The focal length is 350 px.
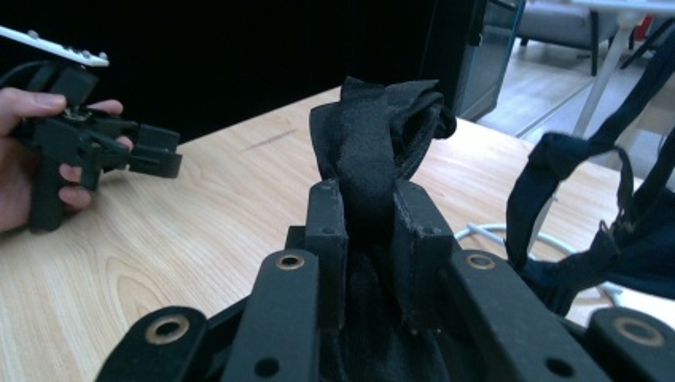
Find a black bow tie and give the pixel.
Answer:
[374,136]

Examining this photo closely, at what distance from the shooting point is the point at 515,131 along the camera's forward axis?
1831 mm

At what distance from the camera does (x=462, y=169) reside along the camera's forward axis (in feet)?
1.330

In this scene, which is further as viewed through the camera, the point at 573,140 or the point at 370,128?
the point at 573,140

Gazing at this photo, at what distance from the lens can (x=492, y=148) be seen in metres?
0.443

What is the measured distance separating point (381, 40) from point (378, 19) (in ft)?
0.247

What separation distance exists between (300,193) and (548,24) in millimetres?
2899

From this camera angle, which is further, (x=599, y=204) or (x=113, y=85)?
(x=113, y=85)

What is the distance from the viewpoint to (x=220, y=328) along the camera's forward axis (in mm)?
65

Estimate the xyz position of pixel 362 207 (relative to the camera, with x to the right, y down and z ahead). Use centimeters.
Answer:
(0.8, 0.5, 10.1)

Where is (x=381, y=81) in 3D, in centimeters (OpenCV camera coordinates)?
(18.9, -45.8, 144.2)

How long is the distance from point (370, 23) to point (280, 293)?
1.466 m

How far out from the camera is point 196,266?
0.291m

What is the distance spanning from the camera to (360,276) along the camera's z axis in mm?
96

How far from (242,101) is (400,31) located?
0.639m

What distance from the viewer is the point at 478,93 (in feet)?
5.522

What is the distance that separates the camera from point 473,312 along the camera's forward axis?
6.0 cm

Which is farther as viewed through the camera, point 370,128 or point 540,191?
point 540,191
